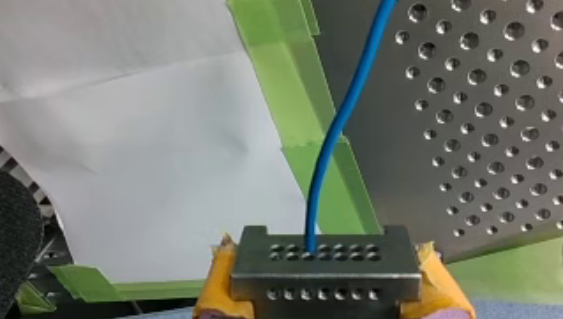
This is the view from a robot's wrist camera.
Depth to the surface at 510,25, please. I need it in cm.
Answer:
roughly 24.8 cm
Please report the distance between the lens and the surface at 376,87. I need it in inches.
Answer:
roughly 11.3 in
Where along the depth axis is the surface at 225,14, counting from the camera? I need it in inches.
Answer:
roughly 11.3 in
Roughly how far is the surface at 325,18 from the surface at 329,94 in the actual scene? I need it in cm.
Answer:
roughly 4.5 cm
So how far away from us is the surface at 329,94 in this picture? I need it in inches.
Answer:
roughly 11.8 in
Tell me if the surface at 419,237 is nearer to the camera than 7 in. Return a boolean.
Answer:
false
